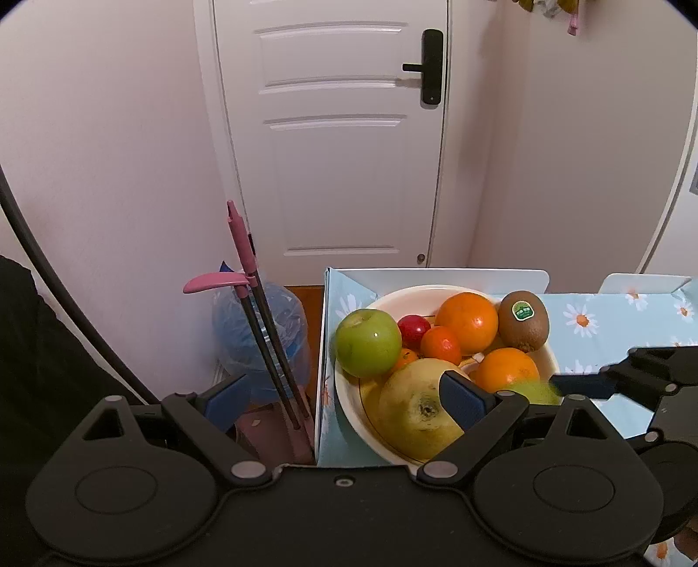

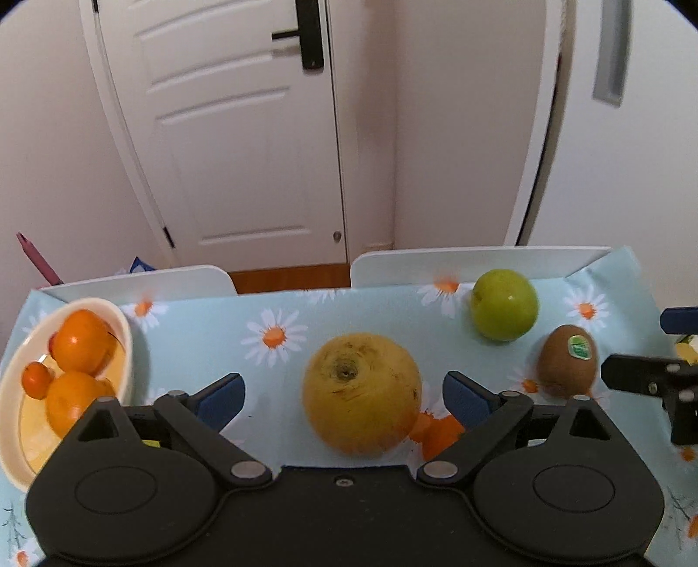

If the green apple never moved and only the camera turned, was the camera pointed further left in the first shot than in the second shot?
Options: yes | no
no
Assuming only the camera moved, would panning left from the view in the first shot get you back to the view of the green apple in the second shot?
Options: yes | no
yes
